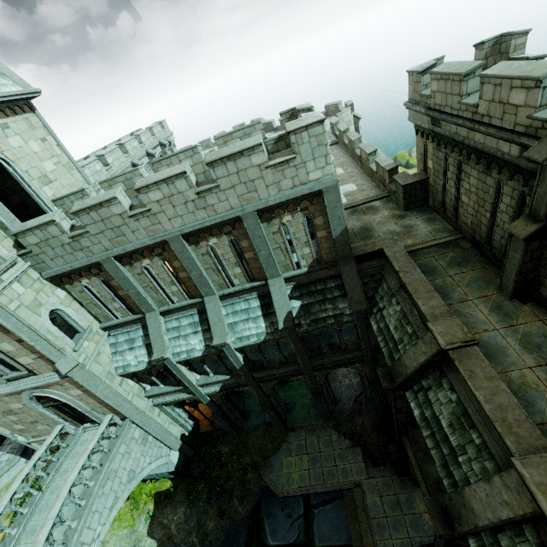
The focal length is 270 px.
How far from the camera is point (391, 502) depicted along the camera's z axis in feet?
45.2

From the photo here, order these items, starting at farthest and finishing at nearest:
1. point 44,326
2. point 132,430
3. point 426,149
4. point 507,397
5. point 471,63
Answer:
1. point 132,430
2. point 426,149
3. point 44,326
4. point 471,63
5. point 507,397

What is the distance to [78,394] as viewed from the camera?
13250 millimetres

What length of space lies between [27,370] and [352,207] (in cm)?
1828

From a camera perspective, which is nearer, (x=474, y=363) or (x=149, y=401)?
(x=474, y=363)

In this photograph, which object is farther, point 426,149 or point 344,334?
point 344,334

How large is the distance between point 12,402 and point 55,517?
6.29 m

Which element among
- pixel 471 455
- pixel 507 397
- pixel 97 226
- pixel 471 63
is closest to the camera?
pixel 507 397

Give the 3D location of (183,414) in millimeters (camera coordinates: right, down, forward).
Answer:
(-5929, 9301, 17984)

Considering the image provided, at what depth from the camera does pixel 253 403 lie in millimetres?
19922

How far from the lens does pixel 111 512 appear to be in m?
12.4

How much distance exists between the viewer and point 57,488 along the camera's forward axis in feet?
42.2

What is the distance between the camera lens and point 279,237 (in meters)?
11.3

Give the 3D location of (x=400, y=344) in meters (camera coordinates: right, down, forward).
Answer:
(4.56, 2.54, 9.84)

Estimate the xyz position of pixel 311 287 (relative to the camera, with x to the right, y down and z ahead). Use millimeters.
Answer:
(1750, 649, 12586)

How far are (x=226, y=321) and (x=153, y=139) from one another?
21165 millimetres

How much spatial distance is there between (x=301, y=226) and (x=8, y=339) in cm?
1267

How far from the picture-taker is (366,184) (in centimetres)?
1858

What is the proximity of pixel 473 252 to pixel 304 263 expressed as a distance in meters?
6.64

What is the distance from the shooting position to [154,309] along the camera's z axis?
13328 millimetres

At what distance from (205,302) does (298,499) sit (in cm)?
1242

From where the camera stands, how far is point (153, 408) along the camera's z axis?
16.3 metres

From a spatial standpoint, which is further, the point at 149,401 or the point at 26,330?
the point at 149,401
